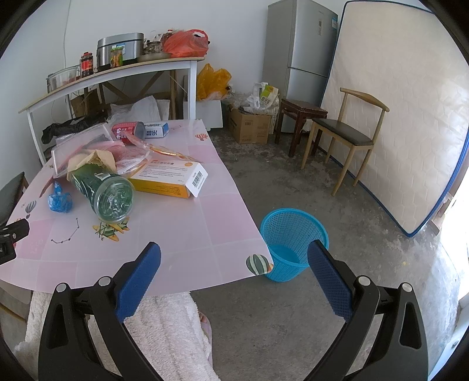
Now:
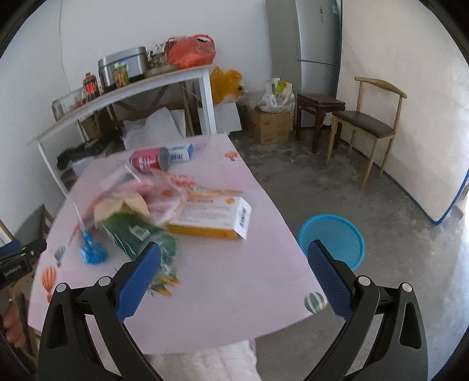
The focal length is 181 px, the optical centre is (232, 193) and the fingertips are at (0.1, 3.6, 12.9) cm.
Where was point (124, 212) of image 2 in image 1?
[94, 163]
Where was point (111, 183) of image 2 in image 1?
[88, 141]
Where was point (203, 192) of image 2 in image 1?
[165, 152]
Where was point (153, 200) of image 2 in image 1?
[121, 159]
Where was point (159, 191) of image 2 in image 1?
[128, 154]
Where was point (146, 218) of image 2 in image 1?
[112, 170]
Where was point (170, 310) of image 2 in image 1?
[115, 254]
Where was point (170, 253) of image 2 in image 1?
[125, 200]
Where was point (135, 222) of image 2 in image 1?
[101, 171]
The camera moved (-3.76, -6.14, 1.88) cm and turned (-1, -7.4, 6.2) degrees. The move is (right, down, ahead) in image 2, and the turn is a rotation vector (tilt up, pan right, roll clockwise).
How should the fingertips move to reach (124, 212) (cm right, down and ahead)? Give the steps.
Same point in image 1: (94, 163)
Lens distortion: too large to triangulate
Estimated depth ≈ 25.1 cm
Right of the camera ≈ -17.3 cm
Down from the camera ≈ 3.0 cm
Offset = (right, down, depth) − fingertips = (-17.3, 3.0, 25.1) − (0.1, 3.6, 12.9) = (-17.4, -0.6, 12.2) cm
Is that point where the fingertips would close? no
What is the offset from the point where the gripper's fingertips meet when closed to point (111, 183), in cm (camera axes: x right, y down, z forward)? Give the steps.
Same point in image 1: (88, 141)
Lens distortion: too large to triangulate
Estimated depth ≈ 25.9 cm
Right of the camera ≈ -20.7 cm
Down from the camera ≈ -1.7 cm
Offset = (right, down, depth) − fingertips = (-20.7, -1.7, 25.9) − (0.1, 3.6, 12.9) = (-20.8, -5.3, 13.0) cm
Is that point where the fingertips would close? no
